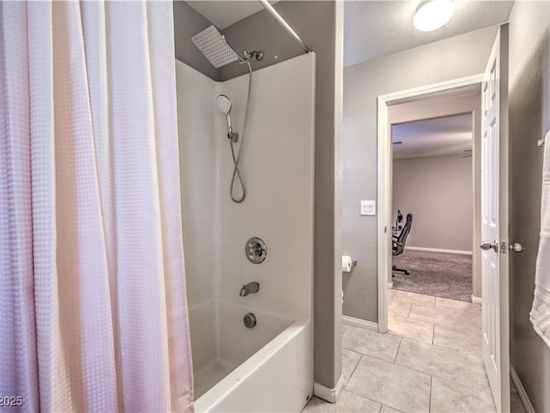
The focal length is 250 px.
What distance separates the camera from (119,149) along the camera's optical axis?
1.95ft

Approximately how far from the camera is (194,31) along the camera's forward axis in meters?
1.78

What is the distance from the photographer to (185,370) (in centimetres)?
69

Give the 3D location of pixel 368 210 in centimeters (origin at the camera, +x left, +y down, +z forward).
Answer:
(-85, 3, 228)

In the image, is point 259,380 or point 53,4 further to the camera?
point 259,380

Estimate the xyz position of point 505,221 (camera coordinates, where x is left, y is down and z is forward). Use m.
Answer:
(-1.12, 0.08, 1.22)

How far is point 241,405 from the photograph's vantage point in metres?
0.95

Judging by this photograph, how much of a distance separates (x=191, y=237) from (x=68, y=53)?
1332 mm

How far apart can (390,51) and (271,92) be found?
4.27 ft

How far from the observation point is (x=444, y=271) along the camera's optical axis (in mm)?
4249

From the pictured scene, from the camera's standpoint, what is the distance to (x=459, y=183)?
19.5ft

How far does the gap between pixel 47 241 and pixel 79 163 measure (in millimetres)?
161

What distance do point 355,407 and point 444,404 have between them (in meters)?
0.50

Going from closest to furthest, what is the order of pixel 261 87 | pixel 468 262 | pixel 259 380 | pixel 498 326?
pixel 259 380
pixel 498 326
pixel 261 87
pixel 468 262

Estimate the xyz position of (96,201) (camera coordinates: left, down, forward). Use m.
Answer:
(0.37, -0.01, 0.53)

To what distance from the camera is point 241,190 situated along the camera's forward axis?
1.77 meters

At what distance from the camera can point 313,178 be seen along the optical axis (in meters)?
1.50

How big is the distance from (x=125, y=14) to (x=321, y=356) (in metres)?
1.73

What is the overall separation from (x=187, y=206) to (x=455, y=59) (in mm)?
2316

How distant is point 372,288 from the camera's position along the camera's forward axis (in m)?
2.27

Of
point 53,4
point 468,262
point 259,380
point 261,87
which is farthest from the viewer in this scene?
point 468,262

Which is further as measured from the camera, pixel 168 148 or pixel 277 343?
pixel 277 343

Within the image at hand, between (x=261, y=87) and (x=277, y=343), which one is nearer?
(x=277, y=343)
